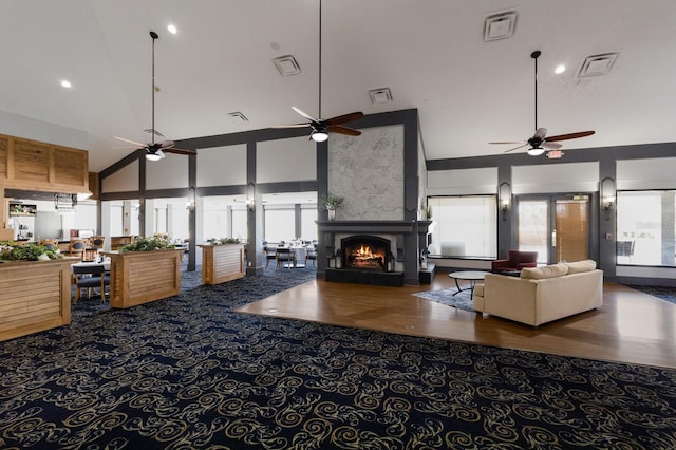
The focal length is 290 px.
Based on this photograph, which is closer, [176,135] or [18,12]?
[18,12]

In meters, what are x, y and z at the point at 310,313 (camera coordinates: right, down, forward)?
(-0.46, 1.45, 4.84)

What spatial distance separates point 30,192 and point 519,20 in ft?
37.0

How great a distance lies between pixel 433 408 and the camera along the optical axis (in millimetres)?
2326

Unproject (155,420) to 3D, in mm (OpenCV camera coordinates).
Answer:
(-1342, 1443, 2166)

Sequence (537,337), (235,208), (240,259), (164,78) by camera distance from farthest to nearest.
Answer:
(235,208) > (240,259) > (164,78) > (537,337)

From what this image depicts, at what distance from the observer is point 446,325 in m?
4.21

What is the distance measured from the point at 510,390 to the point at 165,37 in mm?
7495

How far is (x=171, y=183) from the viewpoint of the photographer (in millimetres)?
9906

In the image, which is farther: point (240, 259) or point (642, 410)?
point (240, 259)

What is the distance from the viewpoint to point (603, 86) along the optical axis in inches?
220

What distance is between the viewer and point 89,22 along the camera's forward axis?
5.49m

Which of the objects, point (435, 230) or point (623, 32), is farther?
point (435, 230)

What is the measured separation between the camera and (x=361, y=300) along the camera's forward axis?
5.70 m

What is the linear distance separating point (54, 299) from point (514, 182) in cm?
1046

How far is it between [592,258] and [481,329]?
20.3 feet

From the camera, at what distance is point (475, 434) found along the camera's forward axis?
202 centimetres

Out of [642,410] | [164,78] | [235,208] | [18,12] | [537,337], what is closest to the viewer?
[642,410]

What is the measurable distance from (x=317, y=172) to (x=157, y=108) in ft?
14.9

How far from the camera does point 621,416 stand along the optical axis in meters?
2.23

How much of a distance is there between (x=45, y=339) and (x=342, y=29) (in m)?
6.25

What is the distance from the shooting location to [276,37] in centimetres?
526

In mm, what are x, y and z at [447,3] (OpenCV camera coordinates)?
(1615, -3269, 4344)
